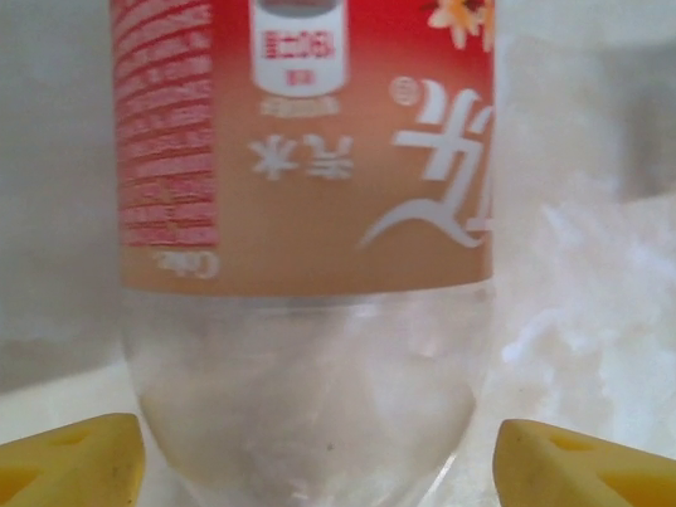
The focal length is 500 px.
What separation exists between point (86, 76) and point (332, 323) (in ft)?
0.26

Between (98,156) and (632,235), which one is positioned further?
(632,235)

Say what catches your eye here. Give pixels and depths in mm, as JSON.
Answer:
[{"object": "red bottle", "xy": [305, 169], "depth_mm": 70}]

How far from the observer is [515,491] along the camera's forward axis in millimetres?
87

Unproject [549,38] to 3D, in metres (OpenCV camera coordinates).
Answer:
(0.057, -0.058, 0.136)

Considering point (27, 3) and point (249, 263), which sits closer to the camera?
point (249, 263)

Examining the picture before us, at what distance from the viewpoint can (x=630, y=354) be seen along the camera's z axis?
146 millimetres

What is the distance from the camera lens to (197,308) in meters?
0.07

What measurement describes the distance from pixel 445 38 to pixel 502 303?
0.08m

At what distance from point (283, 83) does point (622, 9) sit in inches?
4.82

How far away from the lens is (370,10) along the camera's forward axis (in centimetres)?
7.0

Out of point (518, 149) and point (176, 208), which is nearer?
point (176, 208)

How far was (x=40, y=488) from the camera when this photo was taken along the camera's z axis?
6.2 cm

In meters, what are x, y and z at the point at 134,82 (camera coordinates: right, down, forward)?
(-0.032, -0.027, 0.076)

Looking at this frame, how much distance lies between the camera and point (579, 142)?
0.14 metres

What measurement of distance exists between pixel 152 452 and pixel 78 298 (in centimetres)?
3.9

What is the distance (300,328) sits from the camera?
0.07 meters

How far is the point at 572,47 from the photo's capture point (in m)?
0.14
